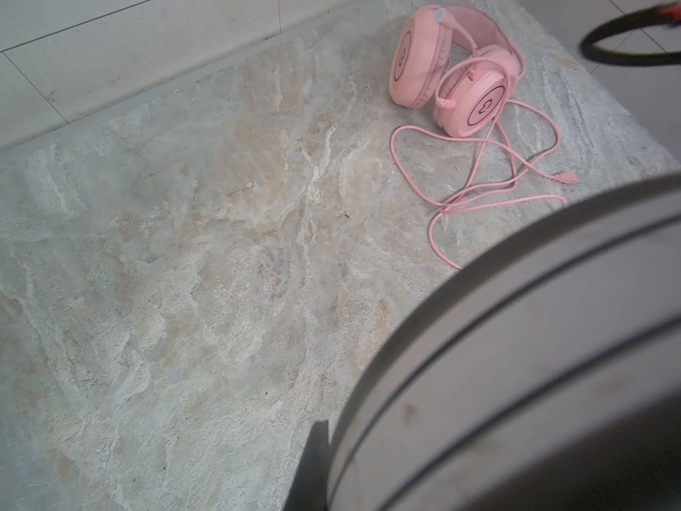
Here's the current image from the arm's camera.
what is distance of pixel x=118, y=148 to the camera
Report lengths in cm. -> 35.1 cm
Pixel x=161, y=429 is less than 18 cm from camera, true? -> No
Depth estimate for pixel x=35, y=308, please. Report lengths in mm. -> 281 mm
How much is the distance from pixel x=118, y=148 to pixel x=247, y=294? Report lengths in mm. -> 240 mm
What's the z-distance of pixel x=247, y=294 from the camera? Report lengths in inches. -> 12.5 in
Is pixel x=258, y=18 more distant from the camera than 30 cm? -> Yes
